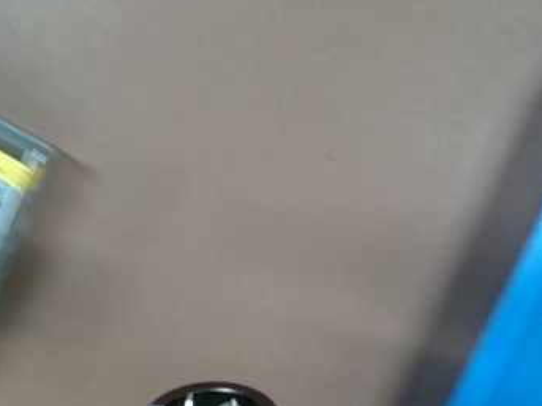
The vector from the surface at (199,111) to the surface at (269,16) has a length of 53 millimetres.
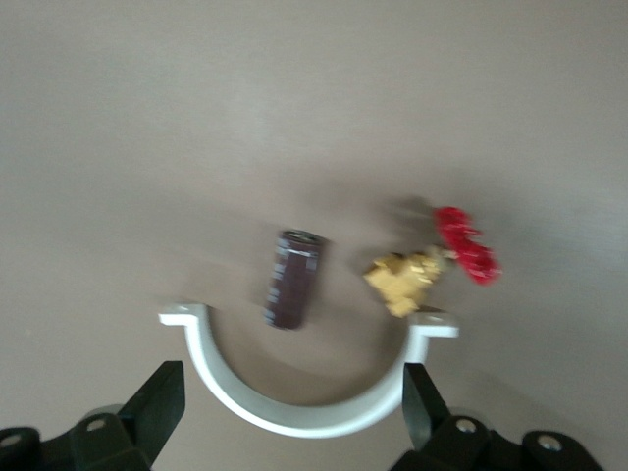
The vector from the dark brown cylinder located at (294,278) to the surface at (139,47) has a length of 184 millimetres.
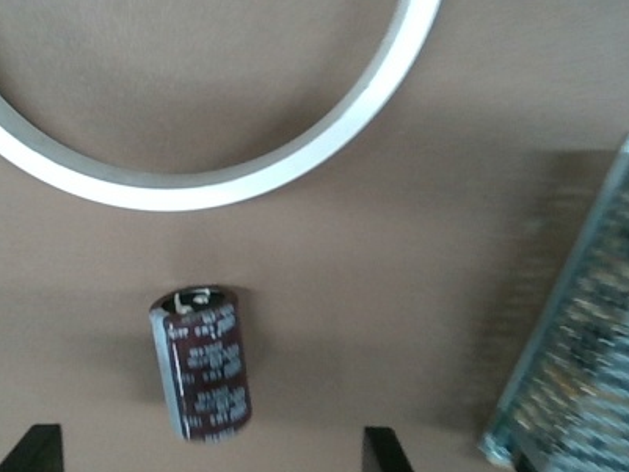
The vector from the electrolytic capacitor located at (201,361) to the white curved clamp located at (167,192) has a length of 57 millimetres.
